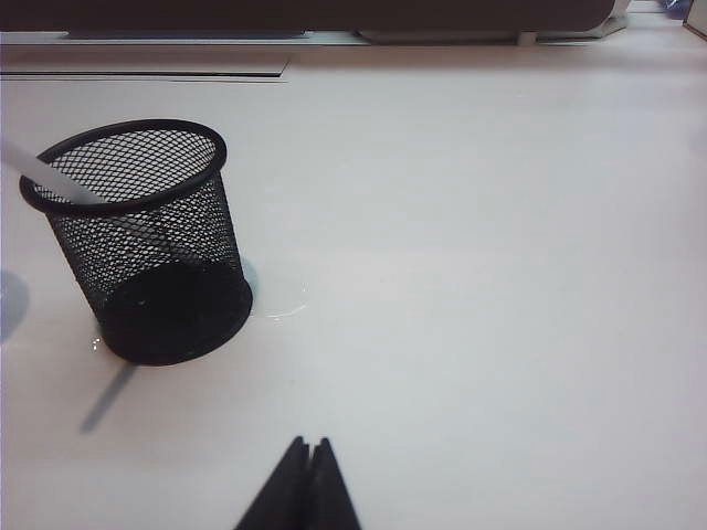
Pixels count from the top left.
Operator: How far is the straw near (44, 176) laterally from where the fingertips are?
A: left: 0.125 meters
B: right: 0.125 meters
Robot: A
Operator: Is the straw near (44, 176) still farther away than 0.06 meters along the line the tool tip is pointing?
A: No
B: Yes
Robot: B
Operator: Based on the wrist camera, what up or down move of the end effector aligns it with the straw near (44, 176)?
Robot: up: 0.003 meters
